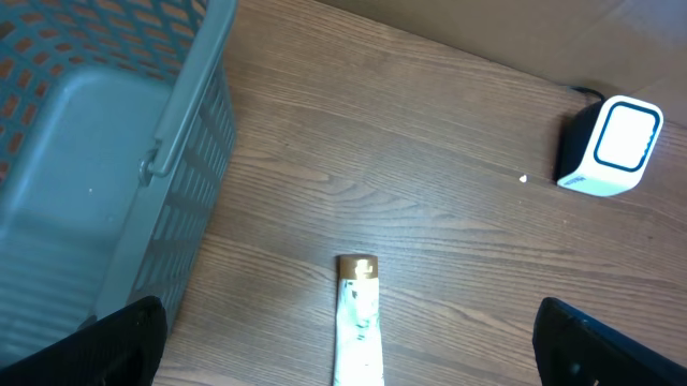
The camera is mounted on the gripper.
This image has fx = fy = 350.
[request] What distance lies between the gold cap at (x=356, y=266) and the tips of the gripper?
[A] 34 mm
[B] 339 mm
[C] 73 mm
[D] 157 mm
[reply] [B]
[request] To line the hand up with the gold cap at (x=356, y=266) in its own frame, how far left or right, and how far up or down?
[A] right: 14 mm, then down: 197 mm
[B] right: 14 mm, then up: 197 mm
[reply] [A]
